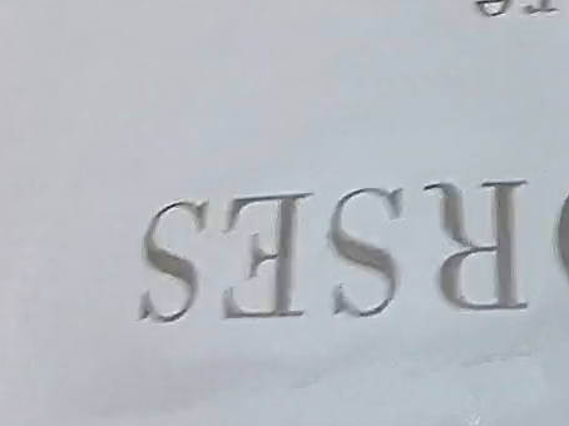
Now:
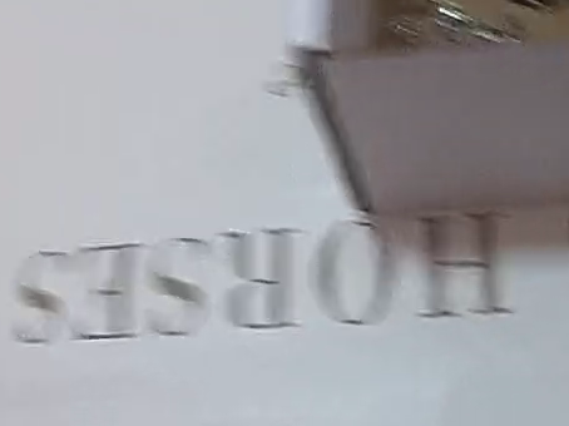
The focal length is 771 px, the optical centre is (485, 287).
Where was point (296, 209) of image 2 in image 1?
[521, 159]
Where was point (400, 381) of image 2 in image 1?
out of view
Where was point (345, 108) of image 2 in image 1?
out of view
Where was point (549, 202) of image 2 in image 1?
out of view
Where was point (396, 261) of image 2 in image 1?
out of view
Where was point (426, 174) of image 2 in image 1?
out of view
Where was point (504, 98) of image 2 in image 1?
out of view
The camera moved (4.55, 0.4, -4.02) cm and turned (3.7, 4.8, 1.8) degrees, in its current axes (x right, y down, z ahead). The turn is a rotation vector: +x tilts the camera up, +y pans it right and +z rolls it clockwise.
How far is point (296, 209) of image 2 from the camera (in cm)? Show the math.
Same point in image 1: (521, 159)
Lens distortion: small
Corrected for the turn = (521, 159) rotated by (-3.7, -4.8, -1.8) degrees = (453, 210)
Parallax in x = 453 - 296 = 157 px
Pixels from centre = 453 - 485 = -32 px
Depth = (focal length * move right - pixels from centre * move ahead) / parallax = (771 * 4.55 - (-32) * (-4.02)) / 157 = (3508.05 - 128.64) / 157 = 3379.41 / 157 = 21.5 cm
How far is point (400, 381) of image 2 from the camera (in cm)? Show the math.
Same point in image 1: out of view, so can't triangulate
Estimated depth ~ 19.0 cm
